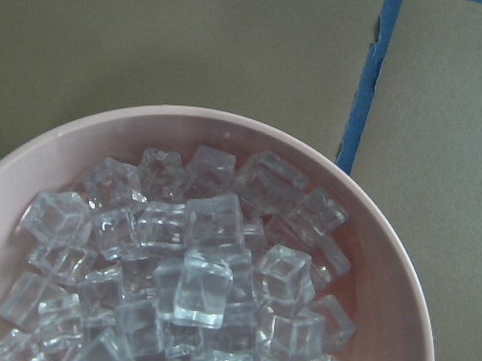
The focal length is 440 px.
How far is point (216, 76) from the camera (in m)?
0.26
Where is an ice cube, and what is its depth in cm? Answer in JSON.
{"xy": [57, 217], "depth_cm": 20.5}
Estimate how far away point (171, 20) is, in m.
0.26
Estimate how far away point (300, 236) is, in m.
0.20
